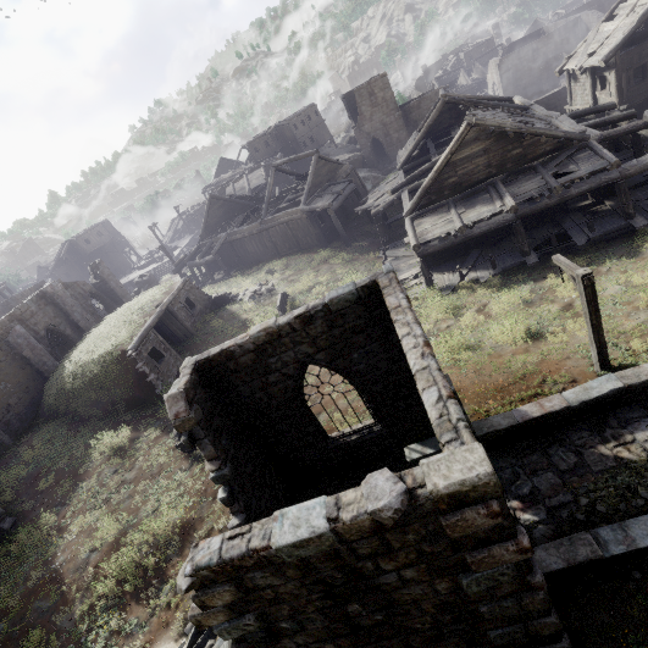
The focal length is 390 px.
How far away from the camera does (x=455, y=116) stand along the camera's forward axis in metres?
29.8

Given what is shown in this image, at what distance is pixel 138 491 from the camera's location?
47.9ft

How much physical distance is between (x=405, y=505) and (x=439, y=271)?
1826cm

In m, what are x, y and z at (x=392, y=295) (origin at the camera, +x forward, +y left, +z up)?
(8.18, -1.41, 0.61)

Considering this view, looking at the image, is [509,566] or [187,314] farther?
[187,314]

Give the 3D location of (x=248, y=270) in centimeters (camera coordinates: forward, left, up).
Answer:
(3442, 679, 486)

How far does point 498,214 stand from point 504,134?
3695 millimetres

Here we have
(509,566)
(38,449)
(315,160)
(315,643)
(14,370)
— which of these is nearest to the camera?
(509,566)

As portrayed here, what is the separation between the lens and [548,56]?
49.7m

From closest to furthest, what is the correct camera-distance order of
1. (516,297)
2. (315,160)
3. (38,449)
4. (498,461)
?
(498,461) < (516,297) < (38,449) < (315,160)

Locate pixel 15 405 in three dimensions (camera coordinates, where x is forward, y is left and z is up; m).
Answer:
(20.42, 16.42, -4.29)

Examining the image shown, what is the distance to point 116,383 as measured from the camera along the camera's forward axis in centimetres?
1869

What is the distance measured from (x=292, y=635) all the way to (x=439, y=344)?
1116 centimetres

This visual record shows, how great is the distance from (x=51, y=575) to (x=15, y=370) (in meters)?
13.4

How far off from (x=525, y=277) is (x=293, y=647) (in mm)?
16675

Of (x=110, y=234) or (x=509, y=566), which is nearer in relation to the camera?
(x=509, y=566)

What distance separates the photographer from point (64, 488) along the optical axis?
1561 centimetres

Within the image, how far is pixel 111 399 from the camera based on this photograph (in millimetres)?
18822

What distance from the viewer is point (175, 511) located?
13.0 metres

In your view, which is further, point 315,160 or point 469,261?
point 315,160

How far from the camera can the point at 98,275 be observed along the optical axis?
30.8 m

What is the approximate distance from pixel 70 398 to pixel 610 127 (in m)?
31.8

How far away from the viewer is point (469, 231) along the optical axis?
1842 centimetres
